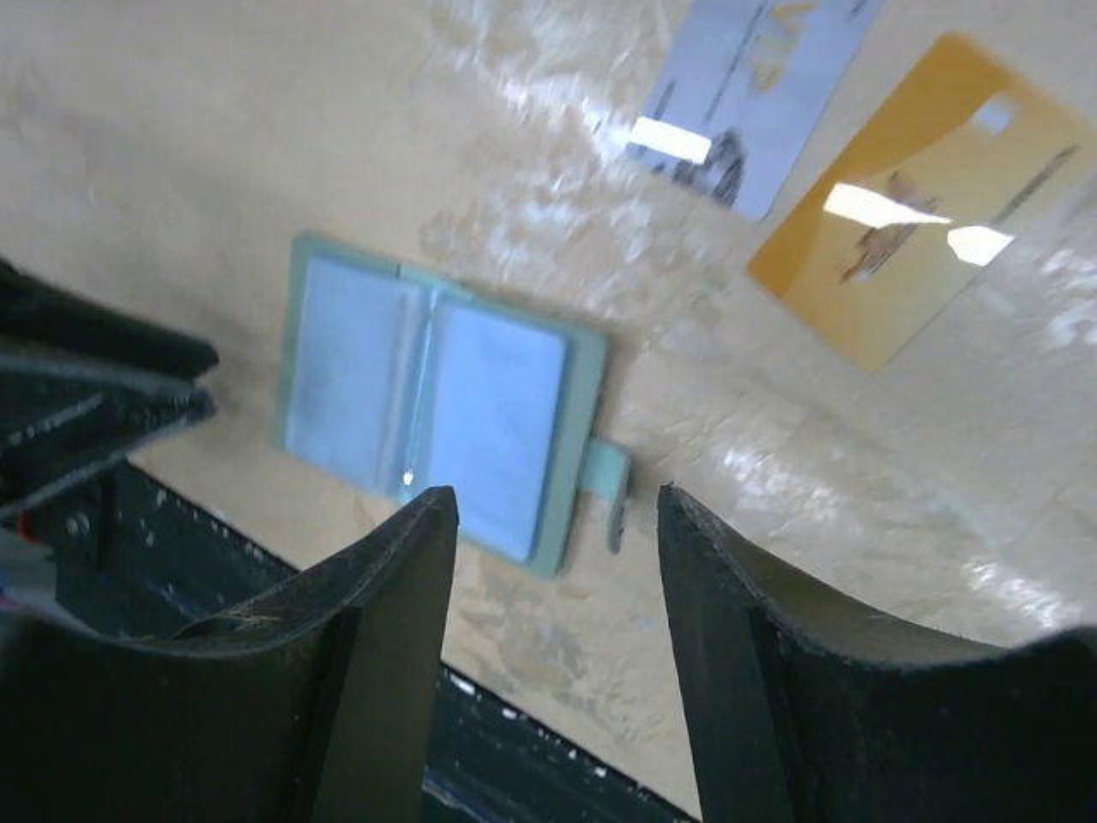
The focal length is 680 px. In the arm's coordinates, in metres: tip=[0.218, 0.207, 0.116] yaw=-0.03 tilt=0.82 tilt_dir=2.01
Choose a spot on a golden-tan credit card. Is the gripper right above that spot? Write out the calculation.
Golden-tan credit card: pixel (969, 150)
Spot straight below the gripper: (686, 427)
Error right in the picture ≈ 0.081 m
Error up in the picture ≈ 0.086 m
Picture right, in the arm's axes = (cos(yaw), sin(yaw)) = (cos(-0.03), sin(-0.03)) = (1.000, -0.030)
Picture up, in the arm's axes = (-sin(yaw), cos(yaw)) = (0.030, 1.000)
Move = error right · picture right + error up · picture up = 0.081 · (1.000, -0.030) + 0.086 · (0.030, 1.000) = (0.084, 0.084) m
Target = tip + move = (0.218, 0.207) + (0.084, 0.084) = (0.302, 0.291) m
Length of the move = √(0.084² + 0.084²) = 0.119 m
Lined up (within 0.02 m)? 0.119 ≥ 0.02, so no
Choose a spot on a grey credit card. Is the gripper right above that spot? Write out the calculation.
Grey credit card: pixel (751, 72)
Spot straight below the gripper: (686, 427)
Error right in the picture ≈ 0.020 m
Error up in the picture ≈ 0.115 m
Picture right, in the arm's axes = (cos(yaw), sin(yaw)) = (cos(-0.03), sin(-0.03)) = (1.000, -0.030)
Picture up, in the arm's axes = (-sin(yaw), cos(yaw)) = (0.030, 1.000)
Move = error right · picture right + error up · picture up = 0.020 · (1.000, -0.030) + 0.115 · (0.030, 1.000) = (0.023, 0.114) m
Target = tip + move = (0.218, 0.207) + (0.023, 0.114) = (0.241, 0.321) m
Length of the move = √(0.023² + 0.114²) = 0.116 m
Lined up (within 0.02 m)? 0.116 ≥ 0.02, so no
